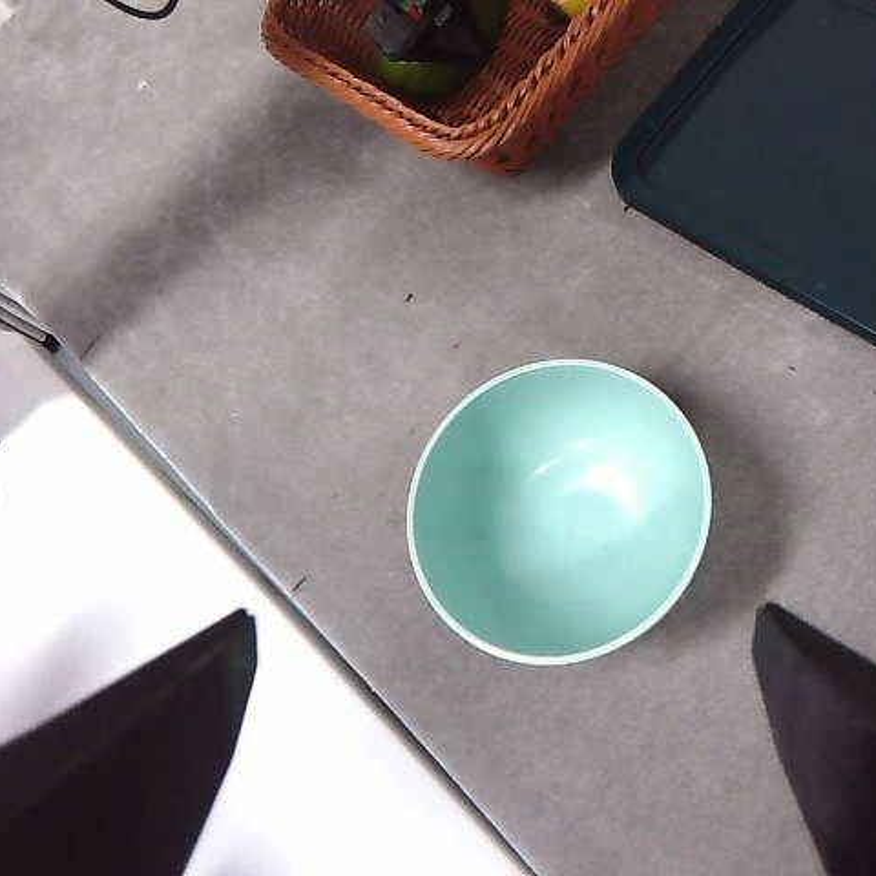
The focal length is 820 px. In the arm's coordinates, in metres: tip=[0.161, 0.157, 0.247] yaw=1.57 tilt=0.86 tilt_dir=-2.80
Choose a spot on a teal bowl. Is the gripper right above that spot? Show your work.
Teal bowl: pixel (561, 510)
Going straight down, the gripper lands at: (714, 746)
Offset right in the image ≈ -0.056 m
Offset up in the image ≈ 0.098 m
Image right, in the arm's axes = (cos(yaw), sin(yaw)) = (cos(1.57), sin(1.57)) = (0.001, 1.000)
Image up, in the arm's axes = (-sin(yaw), cos(yaw)) = (-1.000, 0.001)
Move = offset right * image right + offset up * image up = -0.056 * (0.001, 1.000) + 0.098 * (-1.000, 0.001) = (-0.098, -0.056) m
New position = tip + move = (0.161, 0.157) + (-0.098, -0.056) = (0.063, 0.101) m
Length of the move = sqrt((-0.098)^2 + (-0.056)^2) = 0.113 m
Lined up (within 0.02 m)? 0.113 >= 0.02, so no
